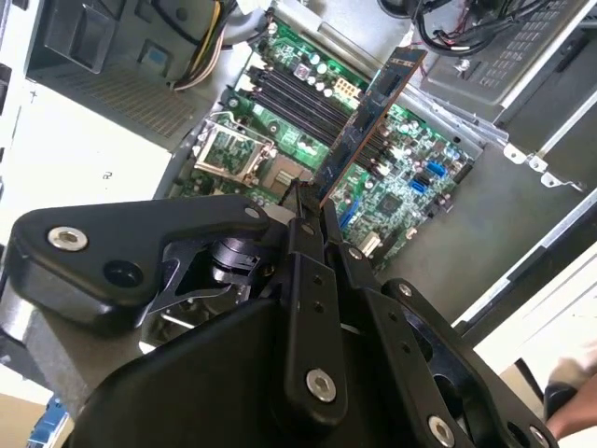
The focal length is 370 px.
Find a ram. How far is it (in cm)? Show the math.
Pixel: (367, 120)
Endpoints: (318, 187), (412, 48)
Apparent size = sqrt((412 - 318)^2 + (187 - 48)^2) = 168 px
Actual size: about 6.6 cm
Distance = focal length * actual size / apparent size = 370 * 6.6 / 168 = 14.5 cm
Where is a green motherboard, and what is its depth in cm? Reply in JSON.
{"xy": [411, 159], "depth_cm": 37.2}
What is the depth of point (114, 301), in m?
0.063
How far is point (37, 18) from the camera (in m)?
0.174
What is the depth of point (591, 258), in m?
0.244
